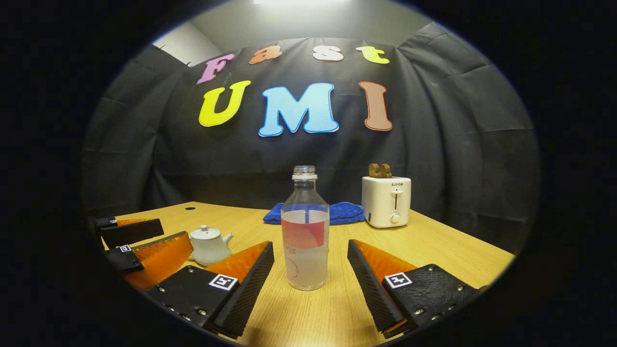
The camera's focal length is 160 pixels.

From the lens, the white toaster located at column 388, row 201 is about 367 mm away.
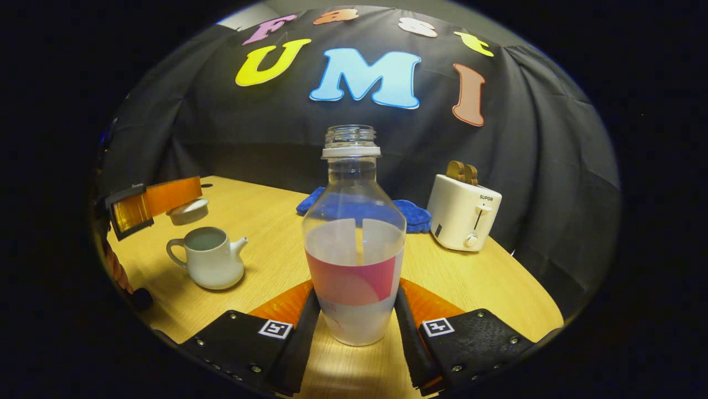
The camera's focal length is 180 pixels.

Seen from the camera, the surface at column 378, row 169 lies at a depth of 546 mm.
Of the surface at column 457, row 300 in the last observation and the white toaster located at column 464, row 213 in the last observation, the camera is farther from the white toaster located at column 464, row 213 in the last observation.
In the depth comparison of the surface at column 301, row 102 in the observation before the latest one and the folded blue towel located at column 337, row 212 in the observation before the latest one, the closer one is the folded blue towel located at column 337, row 212 in the observation before the latest one.
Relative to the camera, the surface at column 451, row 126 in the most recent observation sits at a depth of 461 mm.
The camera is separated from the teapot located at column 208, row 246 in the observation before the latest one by 198 mm.
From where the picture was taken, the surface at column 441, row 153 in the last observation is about 497 mm away.
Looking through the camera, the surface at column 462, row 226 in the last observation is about 307 mm away.
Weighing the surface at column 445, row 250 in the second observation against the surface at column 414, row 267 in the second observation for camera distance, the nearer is the surface at column 414, row 267 in the second observation.
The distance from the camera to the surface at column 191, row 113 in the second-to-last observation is 702 mm.
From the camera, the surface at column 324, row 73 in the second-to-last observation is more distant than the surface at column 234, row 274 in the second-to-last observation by 540 mm.
